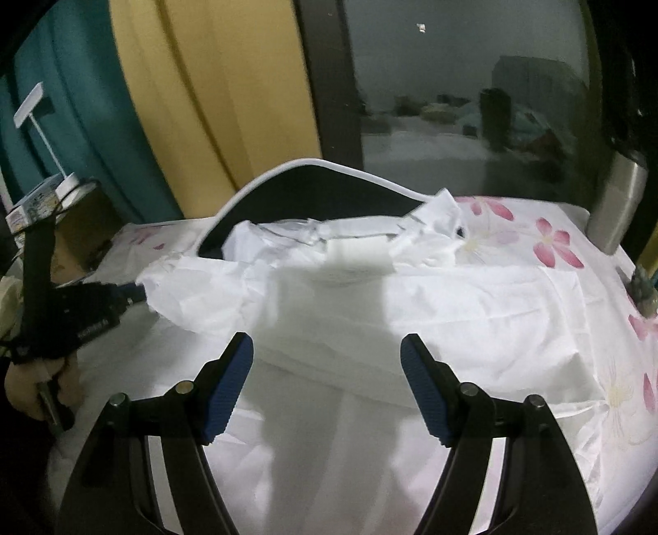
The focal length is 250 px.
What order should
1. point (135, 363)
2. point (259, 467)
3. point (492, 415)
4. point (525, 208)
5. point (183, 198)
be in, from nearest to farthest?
point (492, 415) < point (259, 467) < point (135, 363) < point (525, 208) < point (183, 198)

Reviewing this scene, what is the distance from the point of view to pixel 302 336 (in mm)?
193

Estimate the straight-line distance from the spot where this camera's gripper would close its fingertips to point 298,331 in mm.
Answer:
73

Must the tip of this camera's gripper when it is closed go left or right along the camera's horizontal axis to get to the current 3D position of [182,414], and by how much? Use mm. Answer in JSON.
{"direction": "left", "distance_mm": 44}

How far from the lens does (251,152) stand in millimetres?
287

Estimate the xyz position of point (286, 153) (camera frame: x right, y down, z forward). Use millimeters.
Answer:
(-50, -153, 295)

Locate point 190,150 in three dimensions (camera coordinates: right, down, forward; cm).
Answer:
(-18.4, -16.7, 28.1)

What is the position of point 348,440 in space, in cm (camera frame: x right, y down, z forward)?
(1.4, 10.1, 13.0)

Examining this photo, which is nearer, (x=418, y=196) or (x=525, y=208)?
(x=418, y=196)

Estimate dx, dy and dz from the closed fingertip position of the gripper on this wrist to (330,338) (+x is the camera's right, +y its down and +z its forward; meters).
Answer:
(0.002, 0.012, 0.058)

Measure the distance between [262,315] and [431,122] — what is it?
0.516 meters

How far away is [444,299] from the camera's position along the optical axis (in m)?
0.193

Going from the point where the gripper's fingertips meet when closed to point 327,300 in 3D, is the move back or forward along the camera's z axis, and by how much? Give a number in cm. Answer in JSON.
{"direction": "forward", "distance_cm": 8.7}

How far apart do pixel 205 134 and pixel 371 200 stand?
0.228m

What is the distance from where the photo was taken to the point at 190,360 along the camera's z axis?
0.621 feet

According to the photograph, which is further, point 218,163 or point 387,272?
point 218,163

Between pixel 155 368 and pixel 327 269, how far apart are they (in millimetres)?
190

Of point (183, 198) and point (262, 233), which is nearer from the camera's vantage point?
point (262, 233)

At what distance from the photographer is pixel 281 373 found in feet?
0.565

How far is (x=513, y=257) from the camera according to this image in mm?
218

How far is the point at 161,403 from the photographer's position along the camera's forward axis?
0.061 metres

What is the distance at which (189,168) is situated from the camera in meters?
0.307

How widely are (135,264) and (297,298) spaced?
0.299 meters

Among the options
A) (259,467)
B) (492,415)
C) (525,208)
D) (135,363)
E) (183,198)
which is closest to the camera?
(492,415)

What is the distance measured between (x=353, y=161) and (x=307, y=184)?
0.177 metres

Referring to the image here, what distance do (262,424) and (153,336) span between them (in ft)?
0.507

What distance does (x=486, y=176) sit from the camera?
1.635 feet
